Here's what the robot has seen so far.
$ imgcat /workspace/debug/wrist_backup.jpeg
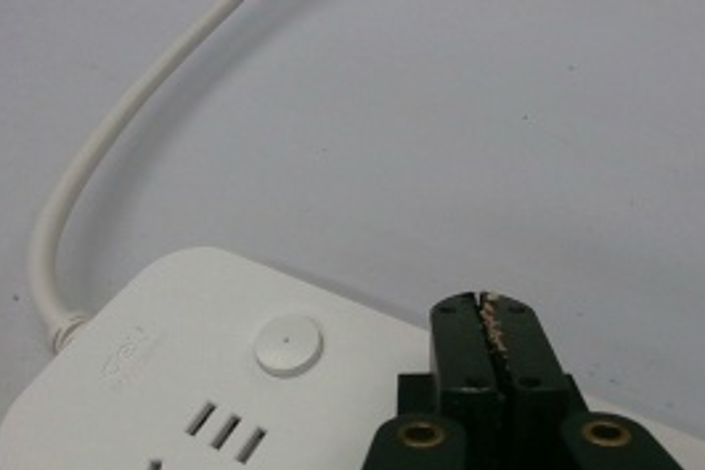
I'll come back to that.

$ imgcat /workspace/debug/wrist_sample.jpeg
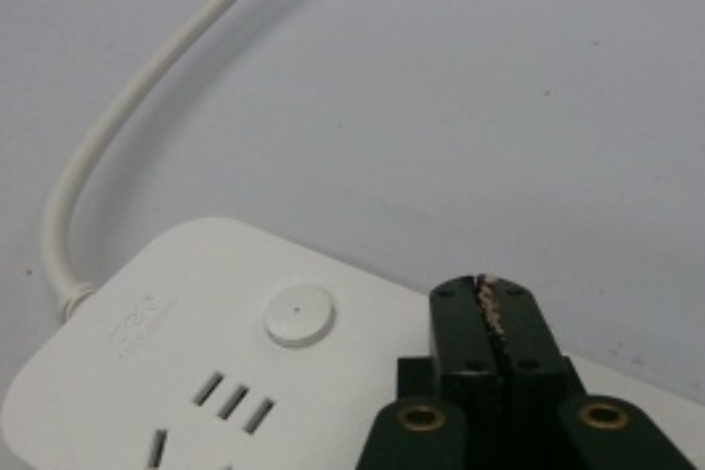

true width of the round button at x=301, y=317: 1.4 cm
